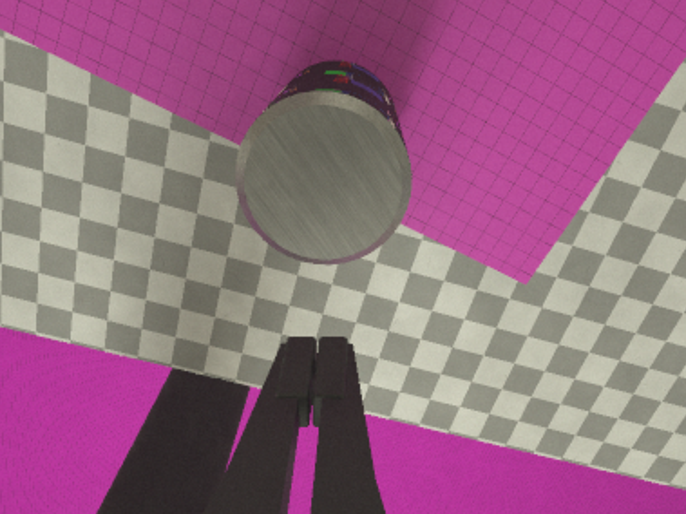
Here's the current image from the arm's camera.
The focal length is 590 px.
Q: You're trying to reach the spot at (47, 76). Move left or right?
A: Left
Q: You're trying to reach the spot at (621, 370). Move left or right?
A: Right
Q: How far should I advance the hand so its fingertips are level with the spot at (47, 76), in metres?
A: 0.201 m
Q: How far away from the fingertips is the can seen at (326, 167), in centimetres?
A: 8.3 cm
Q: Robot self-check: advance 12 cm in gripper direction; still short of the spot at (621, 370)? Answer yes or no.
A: Yes
